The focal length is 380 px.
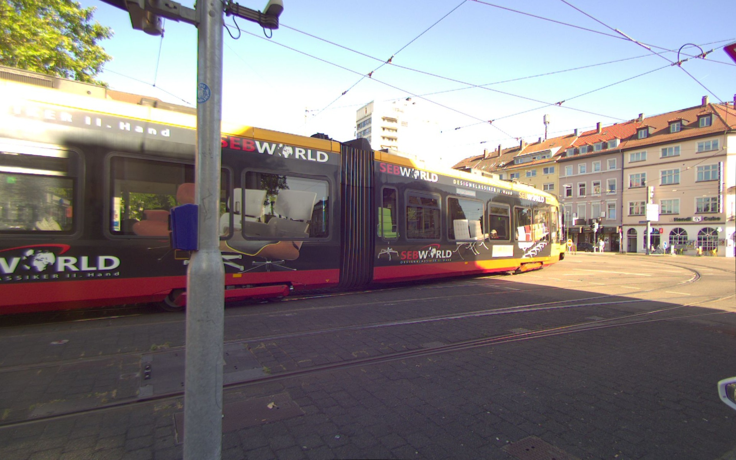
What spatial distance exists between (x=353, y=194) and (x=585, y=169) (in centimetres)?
6192

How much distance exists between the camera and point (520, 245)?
1395 centimetres

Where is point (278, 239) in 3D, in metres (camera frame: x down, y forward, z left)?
(0.13, 7.24, 1.78)

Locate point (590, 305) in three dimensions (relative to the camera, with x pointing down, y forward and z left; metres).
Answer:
(1.40, 7.62, -4.44)

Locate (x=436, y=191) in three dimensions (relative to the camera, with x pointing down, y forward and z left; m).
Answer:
(-1.12, 10.50, -1.83)

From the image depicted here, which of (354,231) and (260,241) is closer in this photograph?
(260,241)

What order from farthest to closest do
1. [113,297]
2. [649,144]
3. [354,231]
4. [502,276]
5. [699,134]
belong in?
[649,144], [699,134], [502,276], [354,231], [113,297]

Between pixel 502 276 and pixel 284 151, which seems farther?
pixel 502 276

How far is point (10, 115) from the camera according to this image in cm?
504

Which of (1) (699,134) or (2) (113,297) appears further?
(1) (699,134)

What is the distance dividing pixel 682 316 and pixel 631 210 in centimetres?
5696

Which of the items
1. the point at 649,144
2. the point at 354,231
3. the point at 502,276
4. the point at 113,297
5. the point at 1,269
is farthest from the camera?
the point at 649,144

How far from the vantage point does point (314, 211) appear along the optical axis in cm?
773

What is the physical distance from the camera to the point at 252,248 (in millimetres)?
6967

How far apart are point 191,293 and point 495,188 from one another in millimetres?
9827

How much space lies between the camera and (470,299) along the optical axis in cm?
787

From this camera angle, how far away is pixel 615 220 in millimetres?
55463

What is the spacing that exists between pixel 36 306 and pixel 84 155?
212cm

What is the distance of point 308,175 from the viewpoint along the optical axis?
7733mm

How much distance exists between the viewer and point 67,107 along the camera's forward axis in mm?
5333

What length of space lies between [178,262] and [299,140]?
124 inches

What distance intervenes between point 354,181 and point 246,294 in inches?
129

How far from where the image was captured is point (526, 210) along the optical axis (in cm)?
1474
